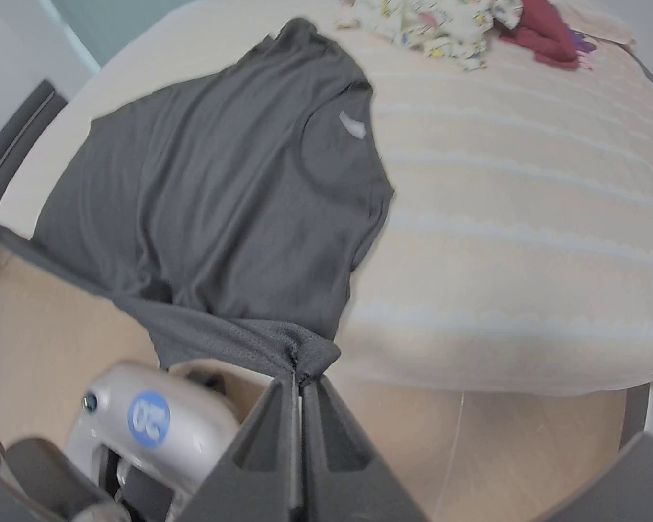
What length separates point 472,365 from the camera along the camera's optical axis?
18.4 cm

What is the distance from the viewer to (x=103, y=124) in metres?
0.361

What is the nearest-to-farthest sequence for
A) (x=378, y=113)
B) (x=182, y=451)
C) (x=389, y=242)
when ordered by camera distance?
(x=389, y=242) < (x=378, y=113) < (x=182, y=451)

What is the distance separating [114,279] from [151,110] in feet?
1.051

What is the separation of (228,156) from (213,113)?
0.108m

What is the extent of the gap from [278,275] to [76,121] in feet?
2.772

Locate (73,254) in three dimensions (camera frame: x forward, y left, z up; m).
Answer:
(0.250, 0.365, 0.005)

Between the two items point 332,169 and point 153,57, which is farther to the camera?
point 153,57

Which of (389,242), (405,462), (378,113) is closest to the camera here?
(389,242)

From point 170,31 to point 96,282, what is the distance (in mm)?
1022

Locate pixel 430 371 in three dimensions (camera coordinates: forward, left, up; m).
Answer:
(0.195, -0.089, -0.092)

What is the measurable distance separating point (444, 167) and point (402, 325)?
0.503 feet

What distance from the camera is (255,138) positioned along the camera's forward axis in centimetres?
26.5

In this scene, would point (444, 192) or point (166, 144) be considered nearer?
point (444, 192)

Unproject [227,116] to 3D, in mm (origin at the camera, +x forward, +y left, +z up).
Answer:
(289, 132, 198)

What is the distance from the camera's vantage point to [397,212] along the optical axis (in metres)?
0.213

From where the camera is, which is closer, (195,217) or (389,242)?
(389,242)

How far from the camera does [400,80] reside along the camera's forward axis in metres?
0.280

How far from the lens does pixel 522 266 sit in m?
0.183

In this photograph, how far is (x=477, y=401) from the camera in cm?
49.4

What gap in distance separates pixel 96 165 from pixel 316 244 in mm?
433

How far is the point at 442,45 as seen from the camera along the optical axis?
27.6cm

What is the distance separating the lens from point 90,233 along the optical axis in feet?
0.824
